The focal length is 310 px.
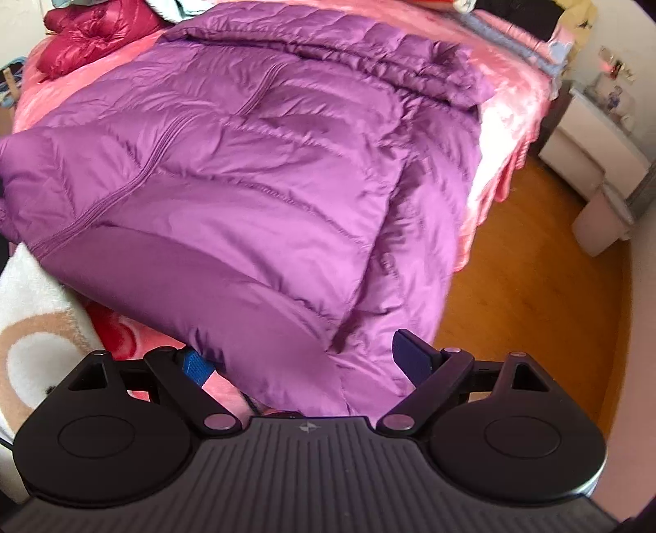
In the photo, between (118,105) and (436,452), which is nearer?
(436,452)

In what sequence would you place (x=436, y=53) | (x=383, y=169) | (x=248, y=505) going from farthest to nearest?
(x=436, y=53), (x=383, y=169), (x=248, y=505)

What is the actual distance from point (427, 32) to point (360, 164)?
85.9 centimetres

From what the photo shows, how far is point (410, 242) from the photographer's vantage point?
22.7 centimetres

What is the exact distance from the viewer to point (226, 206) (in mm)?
168

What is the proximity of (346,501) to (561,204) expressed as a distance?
1.601 meters

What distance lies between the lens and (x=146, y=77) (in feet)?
0.932

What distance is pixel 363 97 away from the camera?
30.0 centimetres

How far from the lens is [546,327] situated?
758 millimetres

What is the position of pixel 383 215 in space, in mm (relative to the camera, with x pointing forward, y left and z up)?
(226, -51, 40)

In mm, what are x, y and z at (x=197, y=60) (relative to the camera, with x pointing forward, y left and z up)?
(316, 160, 278)

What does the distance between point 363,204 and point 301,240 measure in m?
0.065

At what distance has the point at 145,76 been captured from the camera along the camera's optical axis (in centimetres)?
28.3

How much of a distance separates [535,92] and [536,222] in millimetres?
532

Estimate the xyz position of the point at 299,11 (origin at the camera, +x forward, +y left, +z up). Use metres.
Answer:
(0.367, 0.029, 0.419)

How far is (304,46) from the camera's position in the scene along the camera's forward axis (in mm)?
331

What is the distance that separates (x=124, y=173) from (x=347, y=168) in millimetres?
168

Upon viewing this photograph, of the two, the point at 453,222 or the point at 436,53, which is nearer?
the point at 453,222

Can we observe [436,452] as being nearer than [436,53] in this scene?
Yes

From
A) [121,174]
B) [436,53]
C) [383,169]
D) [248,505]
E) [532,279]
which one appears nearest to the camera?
[248,505]

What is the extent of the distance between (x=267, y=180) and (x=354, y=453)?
172 mm

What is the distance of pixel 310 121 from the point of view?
244 mm

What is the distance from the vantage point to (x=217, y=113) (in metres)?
0.236
